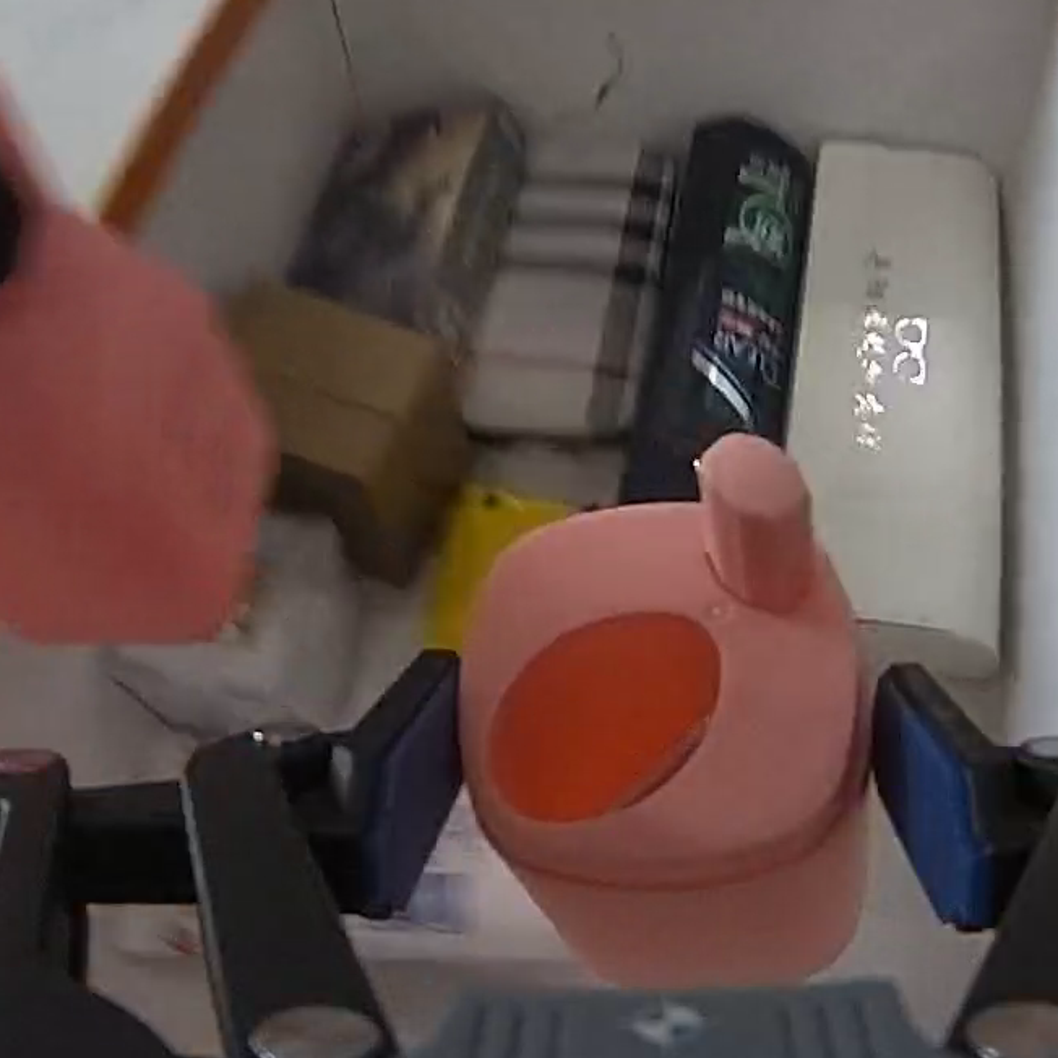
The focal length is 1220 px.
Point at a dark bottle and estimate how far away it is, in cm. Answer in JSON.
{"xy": [739, 297], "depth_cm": 32.6}
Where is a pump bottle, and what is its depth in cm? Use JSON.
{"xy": [81, 443], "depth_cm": 14.1}
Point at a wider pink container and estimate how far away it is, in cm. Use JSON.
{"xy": [674, 768], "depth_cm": 11.9}
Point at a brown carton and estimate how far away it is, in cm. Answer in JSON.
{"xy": [357, 411], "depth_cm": 27.6}
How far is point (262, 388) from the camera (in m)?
0.28
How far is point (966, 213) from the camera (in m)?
0.35
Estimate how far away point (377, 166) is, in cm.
35.4
